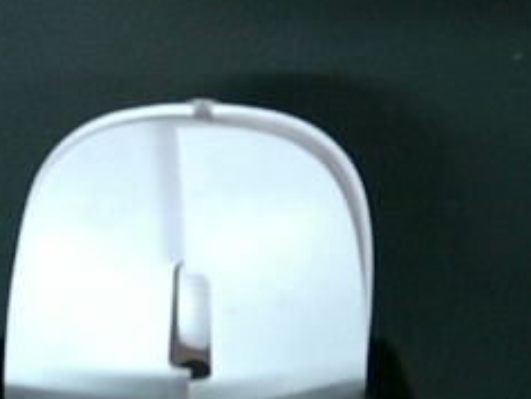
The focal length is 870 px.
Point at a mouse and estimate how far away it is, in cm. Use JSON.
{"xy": [191, 299], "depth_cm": 12.8}
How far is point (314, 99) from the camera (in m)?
0.171
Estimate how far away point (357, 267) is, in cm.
13.1
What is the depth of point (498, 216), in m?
0.173
